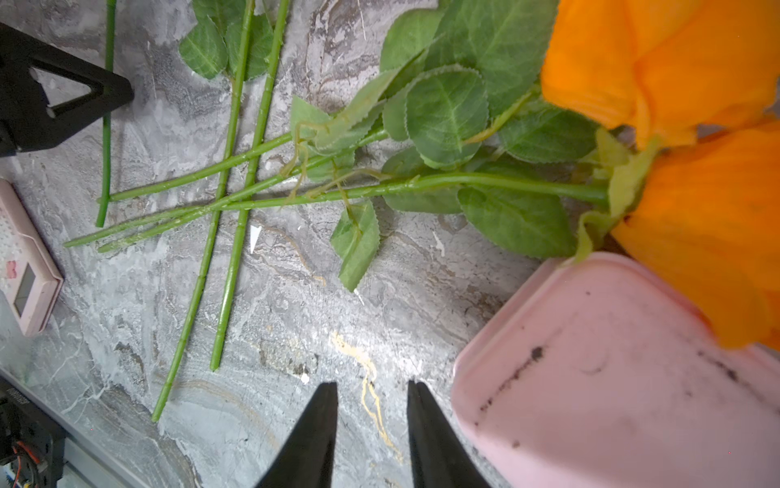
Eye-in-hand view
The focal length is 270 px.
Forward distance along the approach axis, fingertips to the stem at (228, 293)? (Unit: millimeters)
93 millimeters
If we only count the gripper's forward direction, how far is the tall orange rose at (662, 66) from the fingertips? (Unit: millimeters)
15 millimeters
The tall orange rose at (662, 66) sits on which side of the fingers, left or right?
Right
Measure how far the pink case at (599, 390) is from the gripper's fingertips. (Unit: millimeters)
79 millimeters
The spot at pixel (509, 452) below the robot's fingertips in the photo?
Yes
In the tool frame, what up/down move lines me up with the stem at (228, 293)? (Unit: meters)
Down: 0.030 meters
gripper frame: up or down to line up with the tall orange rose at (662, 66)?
Up
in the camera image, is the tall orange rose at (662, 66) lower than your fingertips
No
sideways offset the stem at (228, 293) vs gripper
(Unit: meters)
Left: 0.104 meters
